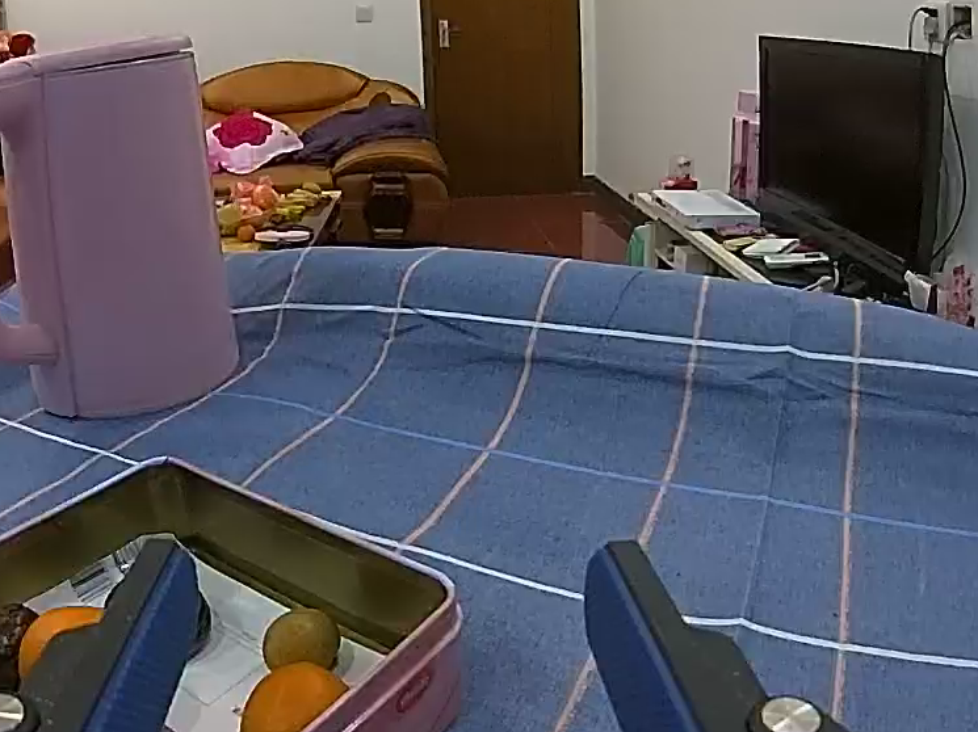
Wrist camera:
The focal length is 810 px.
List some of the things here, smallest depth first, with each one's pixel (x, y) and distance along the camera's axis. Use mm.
1. green round fruit: [307, 634], 251 mm
2. black flat-screen television: [851, 139], 1556 mm
3. brown leather sofa: [393, 189], 3344 mm
4. pink floral pillow: [243, 142], 3500 mm

